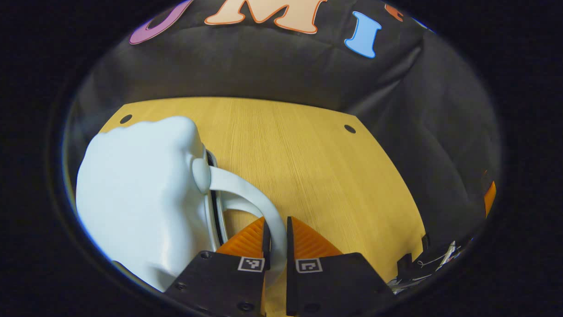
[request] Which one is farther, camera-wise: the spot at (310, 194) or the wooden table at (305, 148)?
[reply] The wooden table at (305, 148) is deeper.
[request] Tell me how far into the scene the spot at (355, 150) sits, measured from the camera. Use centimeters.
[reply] About 45 centimeters from the camera.
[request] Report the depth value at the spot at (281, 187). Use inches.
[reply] It's 12 inches away.
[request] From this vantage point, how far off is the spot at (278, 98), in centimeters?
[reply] I'd estimate 54 centimeters.
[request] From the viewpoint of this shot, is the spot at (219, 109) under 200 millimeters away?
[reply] No
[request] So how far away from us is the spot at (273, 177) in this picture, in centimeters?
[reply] Roughly 31 centimeters from the viewpoint.
